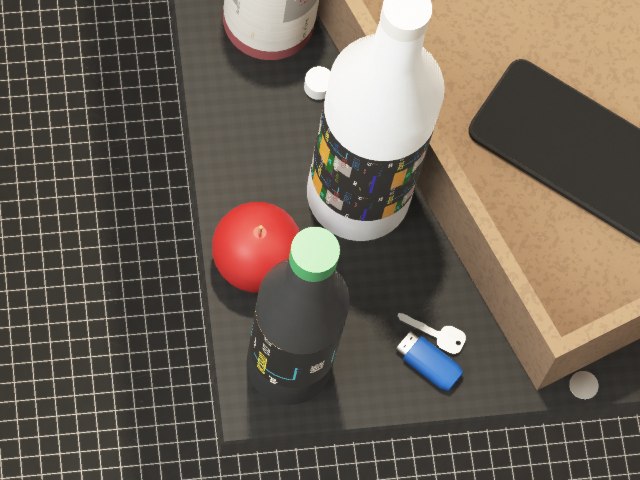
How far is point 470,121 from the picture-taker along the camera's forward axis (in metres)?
1.726

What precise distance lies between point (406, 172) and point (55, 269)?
0.973 m

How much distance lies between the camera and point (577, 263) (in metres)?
1.693

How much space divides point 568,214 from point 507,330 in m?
0.106

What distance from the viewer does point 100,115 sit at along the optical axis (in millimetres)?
2558

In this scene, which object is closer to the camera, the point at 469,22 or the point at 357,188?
the point at 357,188

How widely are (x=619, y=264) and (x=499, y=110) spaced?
0.144 meters

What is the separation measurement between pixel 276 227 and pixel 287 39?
0.521ft

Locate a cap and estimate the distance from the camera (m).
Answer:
(317, 82), 1.715 m

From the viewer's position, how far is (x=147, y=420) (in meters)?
2.441

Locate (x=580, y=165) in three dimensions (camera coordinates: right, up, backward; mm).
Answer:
(191, 54, -1712)

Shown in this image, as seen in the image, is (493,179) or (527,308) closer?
(527,308)

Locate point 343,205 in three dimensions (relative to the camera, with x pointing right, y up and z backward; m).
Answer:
(0.016, 0.024, -1.634)

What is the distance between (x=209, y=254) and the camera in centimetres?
167.5

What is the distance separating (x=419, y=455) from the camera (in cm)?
245.2

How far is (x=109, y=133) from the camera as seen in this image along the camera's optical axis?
255.2 centimetres

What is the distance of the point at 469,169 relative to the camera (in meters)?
1.712
